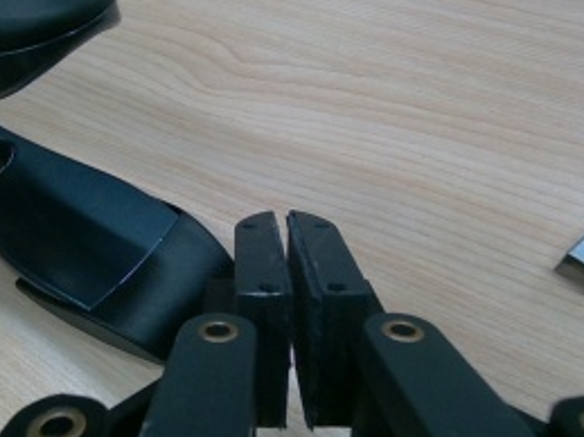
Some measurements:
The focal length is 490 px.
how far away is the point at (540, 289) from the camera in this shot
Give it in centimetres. 15.9 centimetres
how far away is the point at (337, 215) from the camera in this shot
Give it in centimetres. 17.8 centimetres
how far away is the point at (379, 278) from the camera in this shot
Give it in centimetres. 16.1 centimetres
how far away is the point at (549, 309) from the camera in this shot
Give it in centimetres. 15.5 centimetres
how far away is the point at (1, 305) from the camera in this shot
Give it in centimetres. 15.4 centimetres
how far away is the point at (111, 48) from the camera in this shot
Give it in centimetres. 25.2 centimetres
